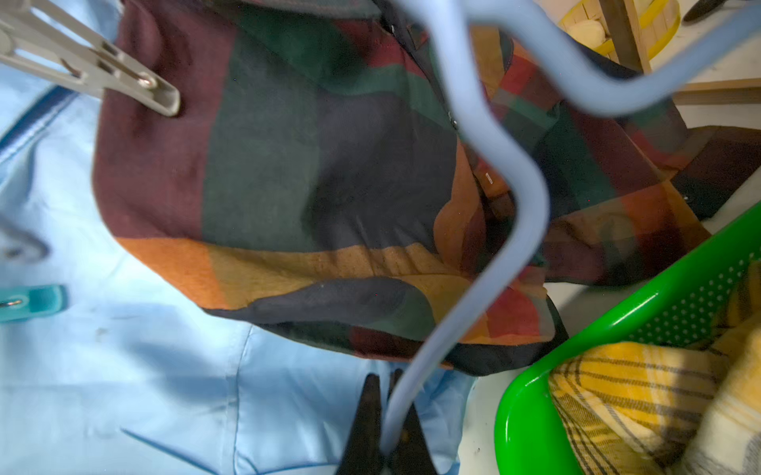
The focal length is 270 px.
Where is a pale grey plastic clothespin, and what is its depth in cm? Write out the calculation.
Pixel: (99, 66)
Edge pixels: (75, 90), (97, 34)
Size in pixels = √((97 - 75)² + (90 - 34)²) = 60 px
Physical size ≈ 2.2 cm
Depth = focal length × physical size / size in pixels = 270 × 2.2 / 60 = 9.9 cm
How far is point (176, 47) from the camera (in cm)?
11.7
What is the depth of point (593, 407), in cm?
17.9
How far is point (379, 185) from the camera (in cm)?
17.1
